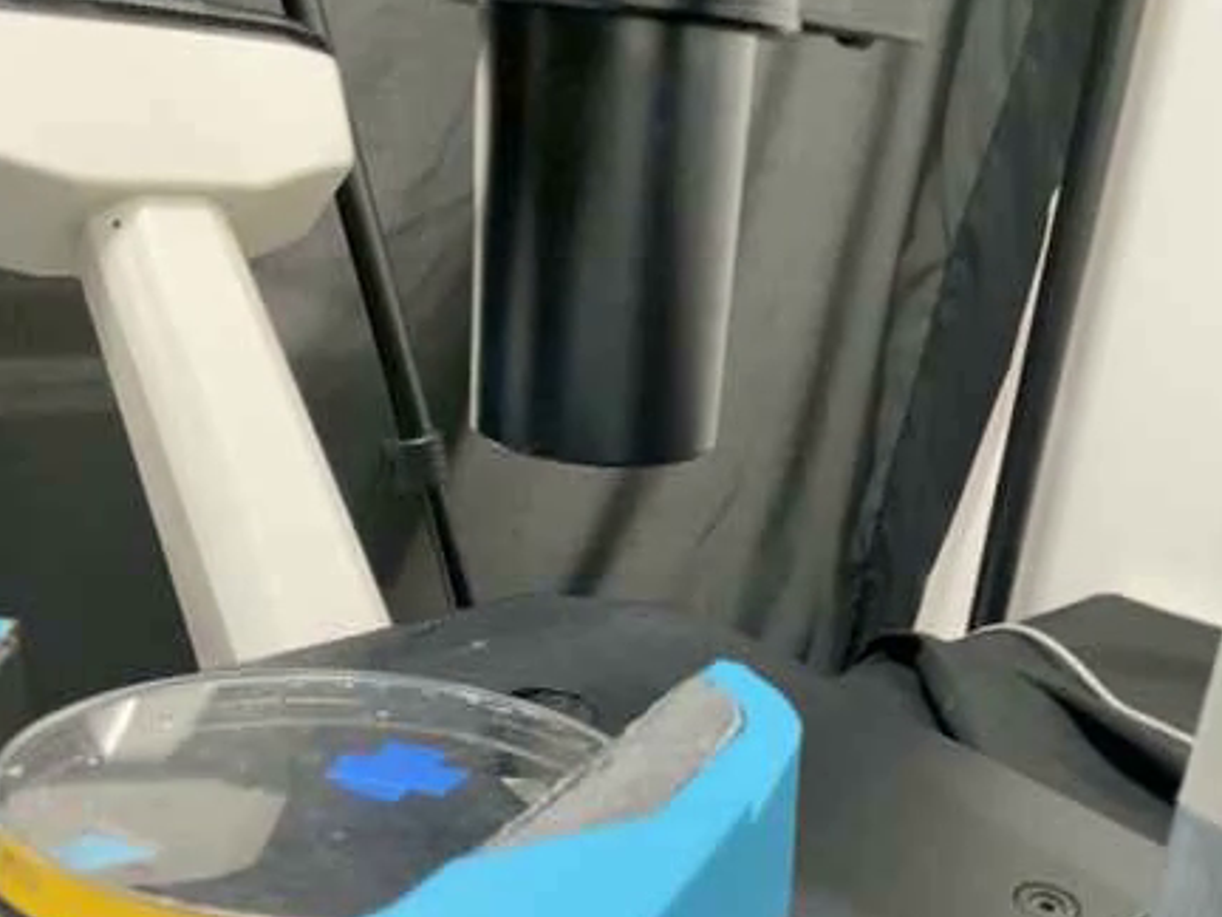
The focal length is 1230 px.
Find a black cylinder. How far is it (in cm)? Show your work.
Position in the image: (612, 142)
Edge pixels: (586, 461), (620, 18)
Span in pixels = √((620 − 586)² + (461 − 18)²) = 444 px
Actual span ≈ 6.8 cm
Distance = focal length × actual span / span in pixels = 1230 × 6.8 / 444 = 18.8 cm
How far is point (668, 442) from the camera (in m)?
0.21
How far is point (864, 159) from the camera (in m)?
0.93
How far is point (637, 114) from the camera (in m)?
0.19
